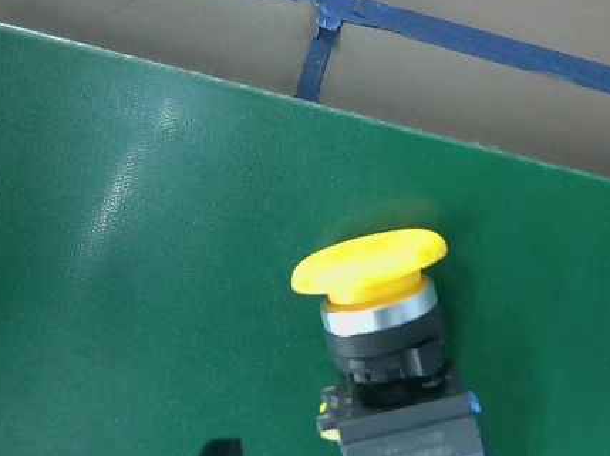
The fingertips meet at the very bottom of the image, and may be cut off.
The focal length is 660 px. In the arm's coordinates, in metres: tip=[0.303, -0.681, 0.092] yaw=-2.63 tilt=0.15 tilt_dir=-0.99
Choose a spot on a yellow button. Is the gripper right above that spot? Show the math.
Yellow button: pixel (370, 270)
Spot straight below the gripper: (439, 445)
Error right in the picture ≈ -0.016 m
Error up in the picture ≈ 0.042 m
Picture right, in the arm's axes = (cos(yaw), sin(yaw)) = (cos(-2.63), sin(-2.63)) = (-0.872, -0.490)
Picture up, in the arm's axes = (-sin(yaw), cos(yaw)) = (0.490, -0.872)
Move = error right × picture right + error up × picture up = -0.016 × (-0.872, -0.490) + 0.042 × (0.490, -0.872) = (0.035, -0.029) m
New position = tip + move = (0.303, -0.681) + (0.035, -0.029) = (0.338, -0.710) m
Length of the move = √(0.035² + (-0.029)²) = 0.045 m
Lined up (within 0.02 m)? 0.045 ≥ 0.02, so no
